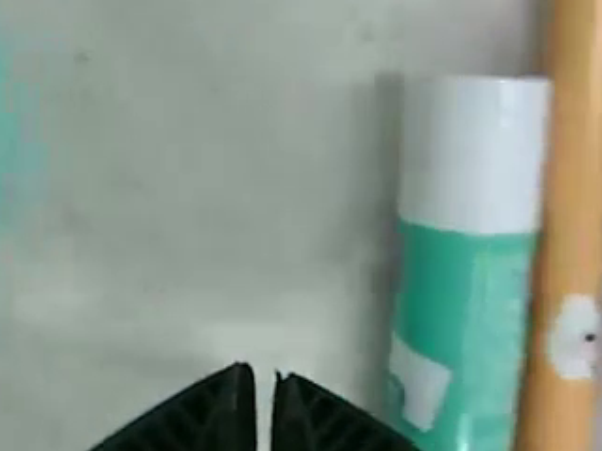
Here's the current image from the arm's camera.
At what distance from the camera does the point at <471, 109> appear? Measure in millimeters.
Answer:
122 millimeters.
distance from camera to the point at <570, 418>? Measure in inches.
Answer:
5.4 inches.
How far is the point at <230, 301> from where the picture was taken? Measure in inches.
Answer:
5.5 inches.
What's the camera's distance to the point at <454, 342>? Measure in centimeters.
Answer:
12.7 centimeters.
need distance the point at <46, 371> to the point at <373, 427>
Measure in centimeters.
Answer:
5.8 centimeters.
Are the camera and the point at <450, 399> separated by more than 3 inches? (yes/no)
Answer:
Yes.
